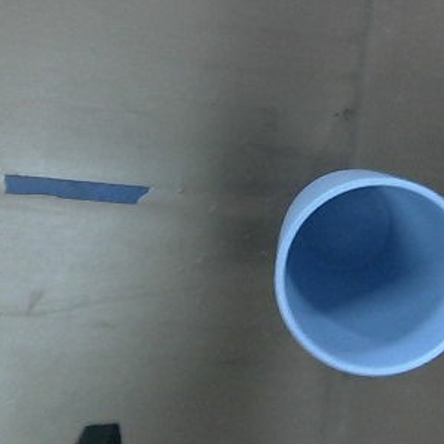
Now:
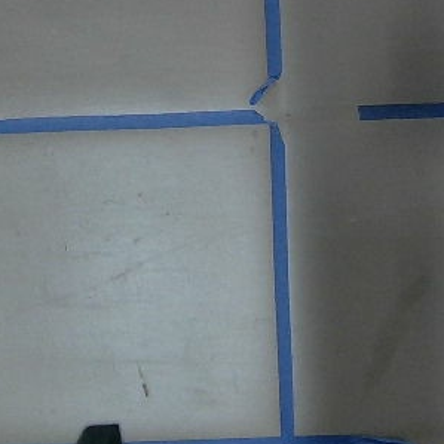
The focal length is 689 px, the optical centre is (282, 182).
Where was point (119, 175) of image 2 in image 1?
out of view
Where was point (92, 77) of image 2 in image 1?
out of view
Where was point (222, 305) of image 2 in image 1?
out of view
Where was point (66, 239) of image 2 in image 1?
out of view
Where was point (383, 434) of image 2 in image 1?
out of view
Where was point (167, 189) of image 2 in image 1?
out of view
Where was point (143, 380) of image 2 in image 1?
out of view
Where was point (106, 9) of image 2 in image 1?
out of view
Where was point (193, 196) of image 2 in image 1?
out of view
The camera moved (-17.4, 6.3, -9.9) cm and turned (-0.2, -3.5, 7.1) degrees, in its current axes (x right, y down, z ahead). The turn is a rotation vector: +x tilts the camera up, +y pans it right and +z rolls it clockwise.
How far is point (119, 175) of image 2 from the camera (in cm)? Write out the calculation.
In image 1: out of view, so can't triangulate
Depth ≈ 47.6 cm
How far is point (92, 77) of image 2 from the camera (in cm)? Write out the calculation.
In image 1: out of view, so can't triangulate
Depth ≈ 46.6 cm
